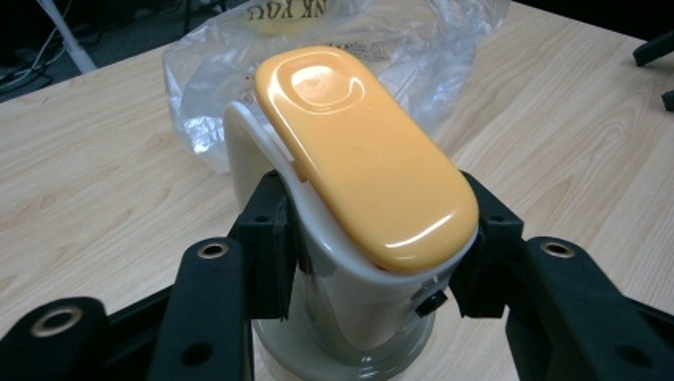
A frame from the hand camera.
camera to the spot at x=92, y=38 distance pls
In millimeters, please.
1764mm
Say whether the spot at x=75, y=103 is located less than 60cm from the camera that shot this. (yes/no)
yes
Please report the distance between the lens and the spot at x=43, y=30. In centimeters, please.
163.4cm
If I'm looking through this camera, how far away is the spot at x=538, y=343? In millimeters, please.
68mm
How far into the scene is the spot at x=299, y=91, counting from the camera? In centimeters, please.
9.6cm
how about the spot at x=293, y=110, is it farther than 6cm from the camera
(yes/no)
yes
